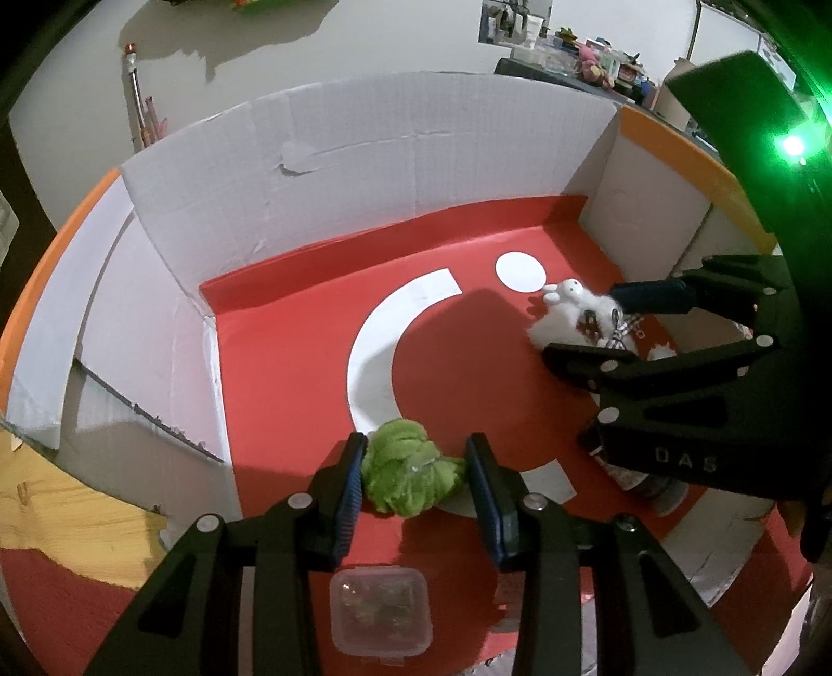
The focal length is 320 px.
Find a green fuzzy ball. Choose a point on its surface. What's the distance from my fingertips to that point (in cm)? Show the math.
Where the fingertips would meet: pixel (416, 443), depth ≈ 13.1 cm
Green fuzzy ball: pixel (408, 476), depth ≈ 10.2 cm
Ahead = object depth - fingertip depth = 10.2 - 13.1 = -2.9 cm
Right of the fingertips ≈ -0.2 cm
Down from the fingertips ≈ 0.4 cm
Distance = √(ahead² + right² + down²) = √((-2.9)² + (-0.2)² + 0.4²) = 2.9 cm
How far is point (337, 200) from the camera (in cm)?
14.1
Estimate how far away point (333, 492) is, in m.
0.083
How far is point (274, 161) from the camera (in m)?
0.111
